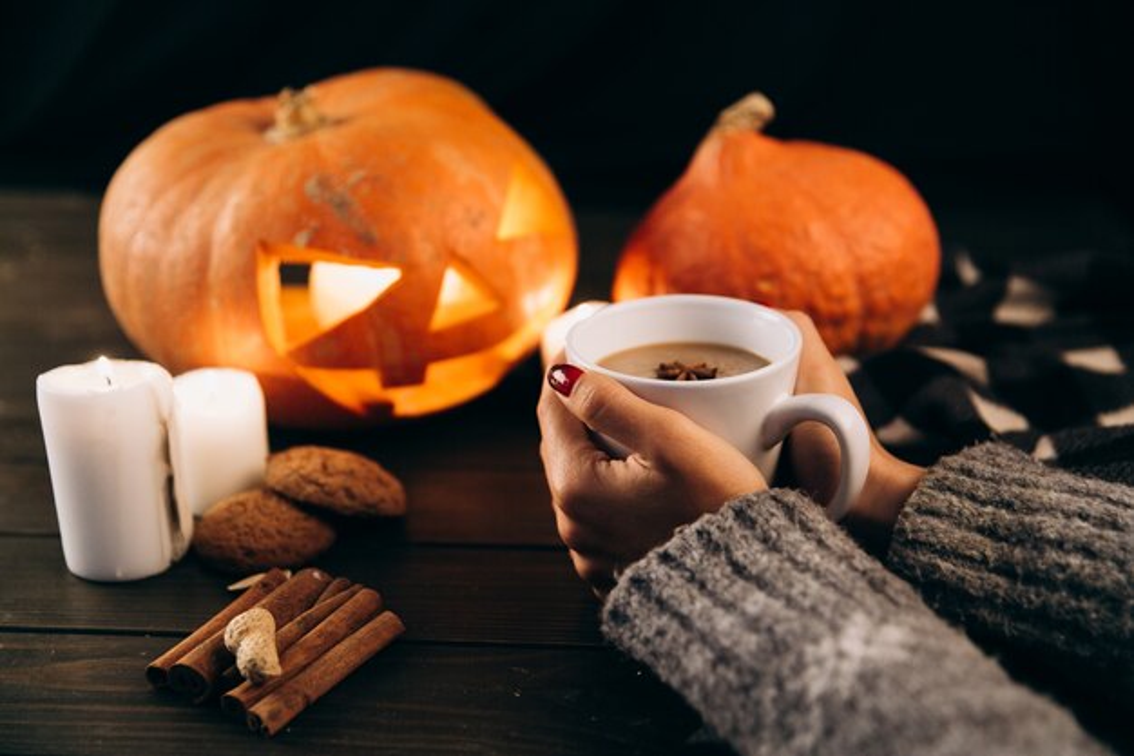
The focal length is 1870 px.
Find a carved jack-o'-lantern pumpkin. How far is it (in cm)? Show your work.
Location: (339, 247)
Edge pixels: (100, 240), (575, 251)
Apparent size = √((575 - 100)² + (251 - 240)²) = 475 px
Actual size ≈ 25.0 cm
Distance = focal length × actual size / apparent size = 1870 × 25.0 / 475 = 98.4 cm
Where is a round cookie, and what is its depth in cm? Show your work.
Location: (259, 533)
Edge pixels: (194, 533), (334, 533)
Apparent size = 334 - 194 = 140 px
Actual size ≈ 6.4 cm
Distance = focal length × actual size / apparent size = 1870 × 6.4 / 140 = 85.5 cm
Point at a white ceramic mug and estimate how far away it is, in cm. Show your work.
Location: (732, 396)
Edge pixels: (602, 309), (866, 454)
Apparent size = √((866 - 602)² + (454 - 309)²) = 301 px
Actual size ≈ 12.5 cm
Distance = focal length × actual size / apparent size = 1870 × 12.5 / 301 = 77.7 cm
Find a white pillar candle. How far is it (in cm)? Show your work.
Location: (111, 468)
Edge pixels: (95, 361), (129, 579)
Apparent size = √((129 - 95)² + (579 - 361)²) = 221 px
Actual size ≈ 9.8 cm
Distance = focal length × actual size / apparent size = 1870 × 9.8 / 221 = 82.9 cm
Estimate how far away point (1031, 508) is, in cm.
77.6
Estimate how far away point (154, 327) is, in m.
1.00
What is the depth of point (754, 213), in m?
1.05
